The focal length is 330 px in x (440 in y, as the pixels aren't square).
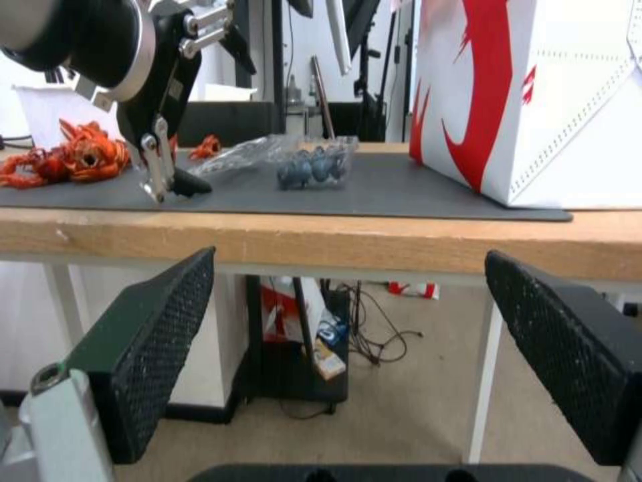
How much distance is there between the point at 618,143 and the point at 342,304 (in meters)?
1.377

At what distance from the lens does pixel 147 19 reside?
242 millimetres

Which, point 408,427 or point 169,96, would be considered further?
point 408,427

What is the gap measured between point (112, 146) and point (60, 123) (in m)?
0.145

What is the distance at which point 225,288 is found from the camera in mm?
1151

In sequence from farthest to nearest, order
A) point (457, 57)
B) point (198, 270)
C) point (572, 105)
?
1. point (457, 57)
2. point (572, 105)
3. point (198, 270)

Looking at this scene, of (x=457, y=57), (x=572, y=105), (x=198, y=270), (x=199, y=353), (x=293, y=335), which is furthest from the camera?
(x=293, y=335)

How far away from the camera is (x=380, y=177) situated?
16.13 inches

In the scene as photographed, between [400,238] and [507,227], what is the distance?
0.086 metres

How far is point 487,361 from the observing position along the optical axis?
908mm

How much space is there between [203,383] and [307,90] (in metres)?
2.113

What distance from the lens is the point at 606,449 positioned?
0.230ft

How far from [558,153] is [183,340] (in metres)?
0.304

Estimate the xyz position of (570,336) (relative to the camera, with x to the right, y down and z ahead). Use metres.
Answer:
(0.060, 0.017, 0.078)

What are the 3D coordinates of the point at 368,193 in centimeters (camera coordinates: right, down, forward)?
(4.8, -3.9, 33.6)

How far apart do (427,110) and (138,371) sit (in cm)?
43.1

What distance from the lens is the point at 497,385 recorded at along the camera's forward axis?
1.319m

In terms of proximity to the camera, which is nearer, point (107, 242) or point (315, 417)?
point (107, 242)

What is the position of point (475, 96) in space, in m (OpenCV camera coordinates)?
(0.152, -0.109, 0.317)

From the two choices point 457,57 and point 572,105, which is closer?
point 572,105

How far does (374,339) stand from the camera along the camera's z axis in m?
1.586

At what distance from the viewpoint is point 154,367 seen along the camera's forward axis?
80 millimetres

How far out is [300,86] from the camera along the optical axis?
9.038ft
